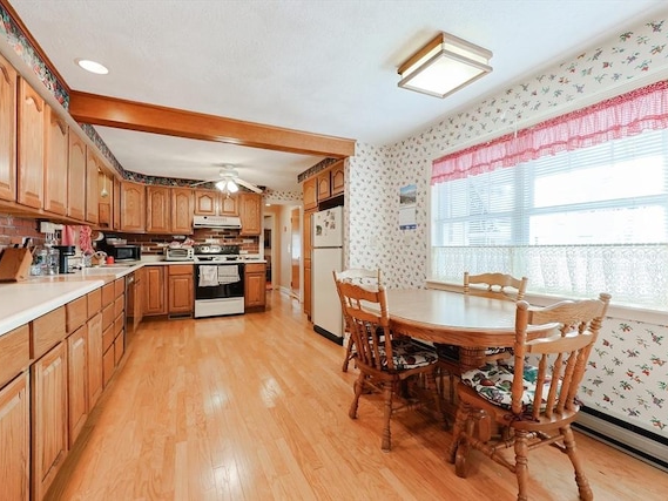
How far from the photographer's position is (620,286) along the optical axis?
1.77 m

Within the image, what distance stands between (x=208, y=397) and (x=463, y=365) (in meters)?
1.80

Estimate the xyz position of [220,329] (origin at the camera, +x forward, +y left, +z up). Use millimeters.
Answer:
(4305, 1526, -1061)

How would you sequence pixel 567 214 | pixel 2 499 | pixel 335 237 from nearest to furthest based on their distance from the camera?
pixel 2 499
pixel 567 214
pixel 335 237

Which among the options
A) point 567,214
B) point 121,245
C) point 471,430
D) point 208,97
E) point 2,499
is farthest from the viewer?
point 121,245

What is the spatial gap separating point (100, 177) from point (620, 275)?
4886mm

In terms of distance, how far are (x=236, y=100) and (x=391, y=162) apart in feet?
6.15

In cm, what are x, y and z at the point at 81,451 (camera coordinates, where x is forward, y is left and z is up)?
(173, 135, -107)

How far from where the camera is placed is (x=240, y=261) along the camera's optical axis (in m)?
5.18

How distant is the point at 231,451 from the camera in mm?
1732

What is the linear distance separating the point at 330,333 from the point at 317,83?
2.63 m

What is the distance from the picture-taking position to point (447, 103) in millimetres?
2669

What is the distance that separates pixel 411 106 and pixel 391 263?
1730mm

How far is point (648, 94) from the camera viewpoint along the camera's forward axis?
165 cm

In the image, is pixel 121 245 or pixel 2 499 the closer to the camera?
pixel 2 499

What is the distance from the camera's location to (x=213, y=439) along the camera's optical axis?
1840 millimetres

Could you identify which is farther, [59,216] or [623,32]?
[59,216]

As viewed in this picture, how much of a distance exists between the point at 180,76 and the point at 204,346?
8.65 feet

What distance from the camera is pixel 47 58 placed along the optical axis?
6.63 ft

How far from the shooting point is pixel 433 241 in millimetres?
3134

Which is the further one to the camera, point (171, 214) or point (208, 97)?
point (171, 214)

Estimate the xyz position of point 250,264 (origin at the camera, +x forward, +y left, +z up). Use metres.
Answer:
(5.31, 1.38, -0.24)

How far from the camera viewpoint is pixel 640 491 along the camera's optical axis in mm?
1414
